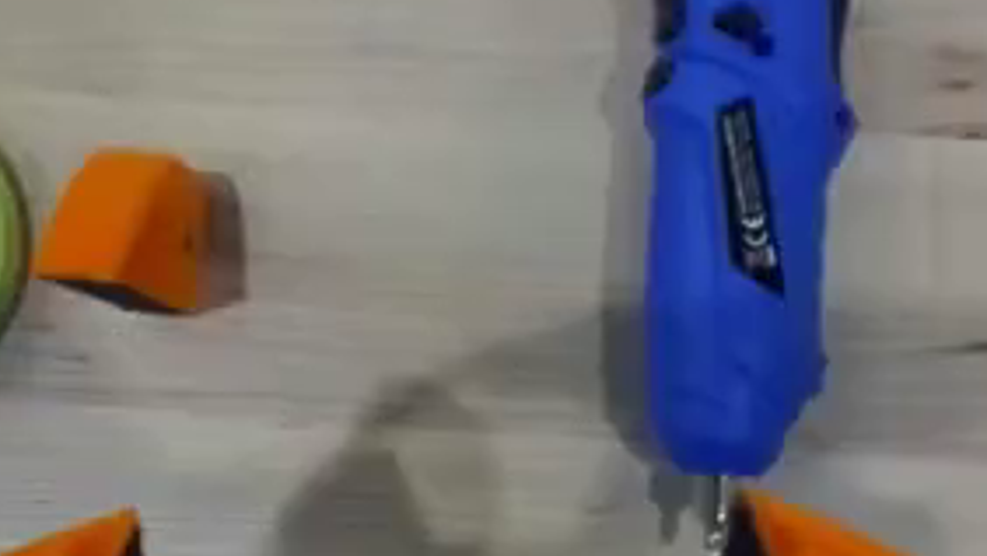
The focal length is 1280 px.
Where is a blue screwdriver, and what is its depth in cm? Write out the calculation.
Position in the image: (747, 106)
Edge pixels: (652, 206), (824, 206)
Apparent span = 824 − 652 = 172 px
Real span ≈ 4.4 cm
Distance from the camera = focal length × real span ÷ apparent span = 1280 × 4.4 ÷ 172 = 32.7 cm
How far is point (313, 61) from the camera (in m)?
0.37
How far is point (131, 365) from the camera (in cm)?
37.6
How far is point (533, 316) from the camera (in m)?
0.37
